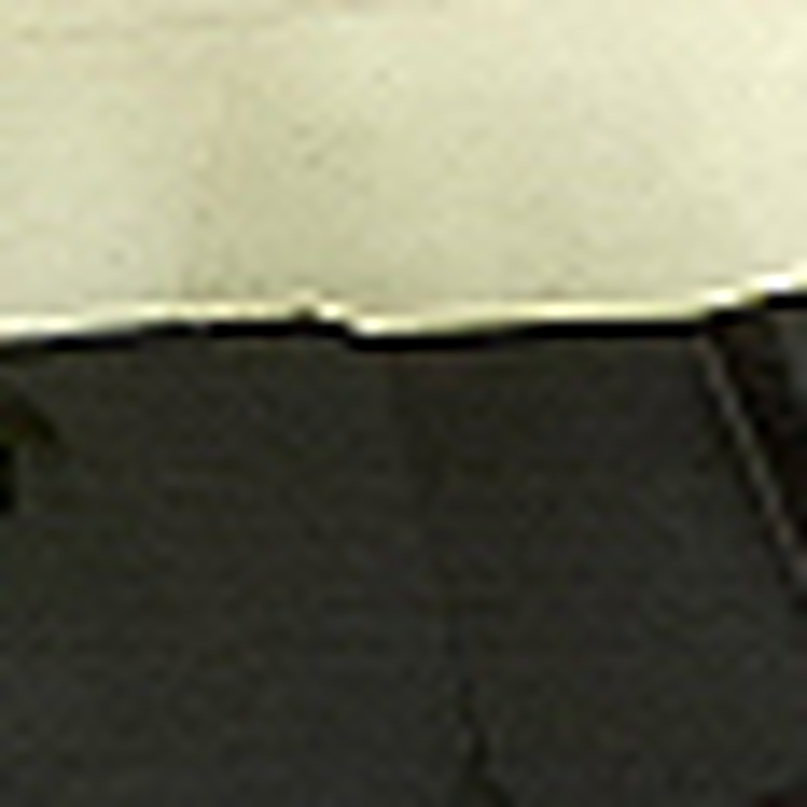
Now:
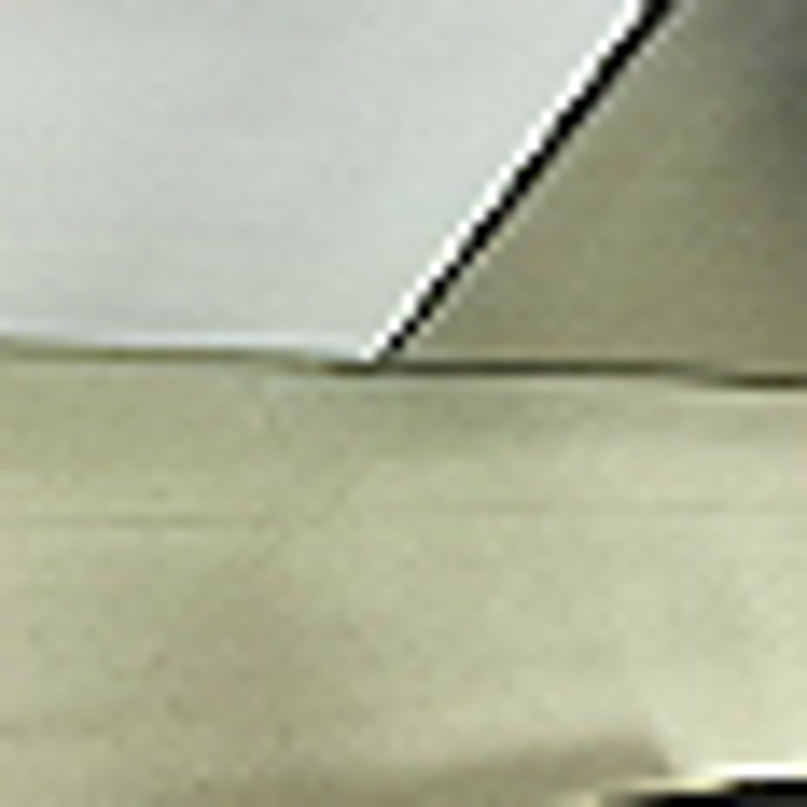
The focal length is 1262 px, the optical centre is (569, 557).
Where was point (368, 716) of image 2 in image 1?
[435, 251]
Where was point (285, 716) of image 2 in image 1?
[332, 243]
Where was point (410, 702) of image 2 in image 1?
[487, 239]
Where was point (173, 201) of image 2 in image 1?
out of view
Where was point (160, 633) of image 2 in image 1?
[181, 136]
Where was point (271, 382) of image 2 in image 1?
out of view
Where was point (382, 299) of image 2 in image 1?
out of view
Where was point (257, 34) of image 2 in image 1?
out of view
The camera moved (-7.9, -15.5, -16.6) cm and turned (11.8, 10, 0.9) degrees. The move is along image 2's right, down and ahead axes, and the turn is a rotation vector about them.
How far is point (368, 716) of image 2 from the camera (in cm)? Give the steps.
Match in image 1: (435, 251)
Lens distortion: small
Without the rotation = (435, 251) rotated by (-11.8, -10, -0.9) degrees = (209, 515)
Parallax in y = 515 − 716 = -201 px
Pixels from centre = 515 − 557 = -42 px
Depth = (focal length × move down − pixels from centre × move ahead) / parallax = (1262 × (-15.5) − (-42) × (-16.6)) / (-201) = (-19561 − 697.2) / (-201) = -20258.2 / (-201) = 100.8 cm
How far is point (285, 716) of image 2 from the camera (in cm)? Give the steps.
Match in image 1: (332, 243)
Lens distortion: small
Without the rotation = (332, 243) rotated by (-11.8, -10, -0.9) degrees = (101, 507)
Parallax in y = 507 − 716 = -209 px
Pixels from centre = 507 − 557 = -50 px
Depth = (focal length × move down − pixels from centre × move ahead) / parallax = (1262 × (-15.5) − (-50) × (-16.6)) / (-209) = (-19561 − 830) / (-209) = -20391 / (-209) = 97.6 cm
